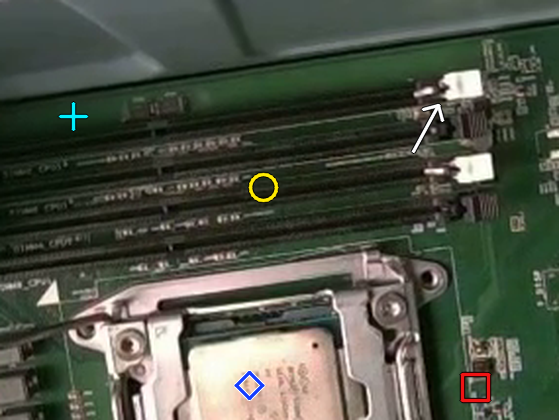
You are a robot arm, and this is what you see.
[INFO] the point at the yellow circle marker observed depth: 21cm
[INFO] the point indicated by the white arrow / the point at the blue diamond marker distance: 9cm
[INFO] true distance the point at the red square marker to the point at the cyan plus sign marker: 13cm
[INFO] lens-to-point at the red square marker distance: 21cm
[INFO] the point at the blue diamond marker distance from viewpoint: 21cm
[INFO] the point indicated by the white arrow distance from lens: 20cm
